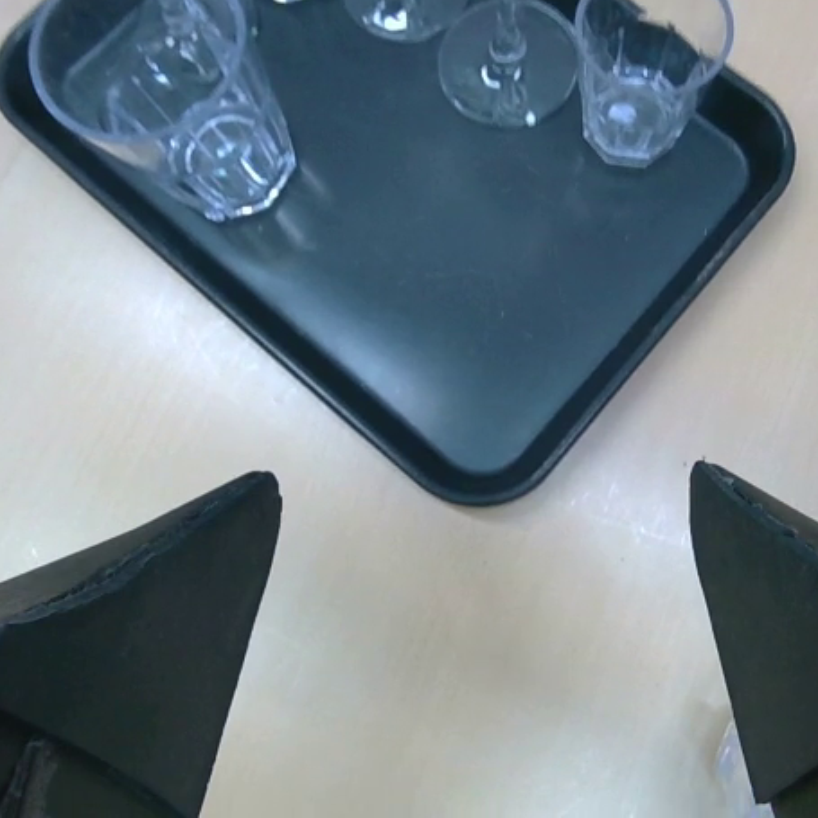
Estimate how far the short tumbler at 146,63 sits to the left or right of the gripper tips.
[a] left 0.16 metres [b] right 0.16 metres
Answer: a
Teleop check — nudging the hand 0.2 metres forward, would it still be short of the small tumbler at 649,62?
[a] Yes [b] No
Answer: a
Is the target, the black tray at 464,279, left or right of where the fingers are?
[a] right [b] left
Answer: b
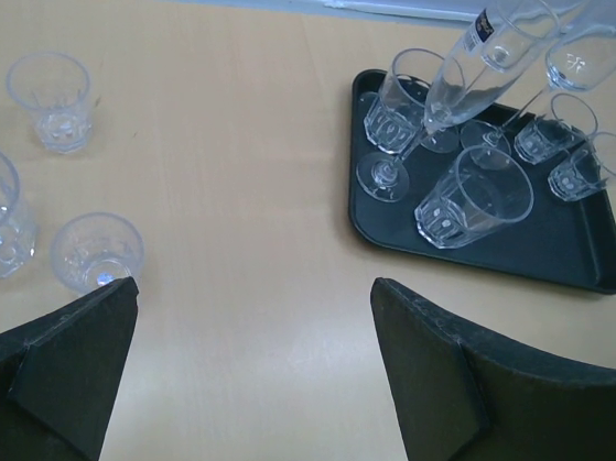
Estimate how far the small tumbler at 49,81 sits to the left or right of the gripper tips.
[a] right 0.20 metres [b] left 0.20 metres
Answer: b
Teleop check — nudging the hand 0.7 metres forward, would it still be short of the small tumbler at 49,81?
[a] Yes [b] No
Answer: b
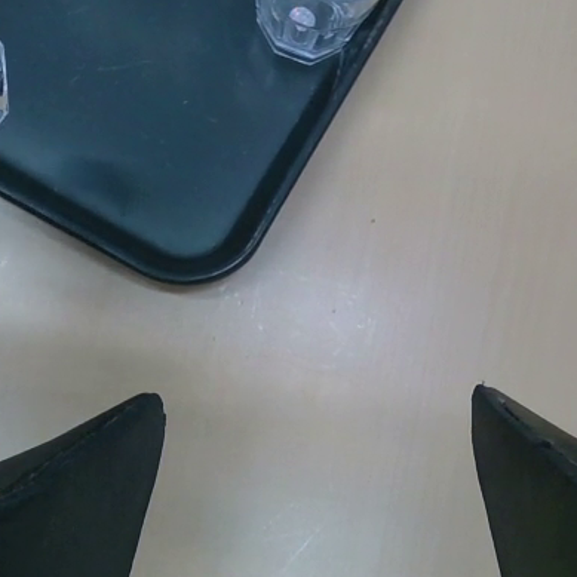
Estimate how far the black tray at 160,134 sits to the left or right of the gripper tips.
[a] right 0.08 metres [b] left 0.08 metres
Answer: b
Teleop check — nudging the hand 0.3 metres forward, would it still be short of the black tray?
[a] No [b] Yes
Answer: a
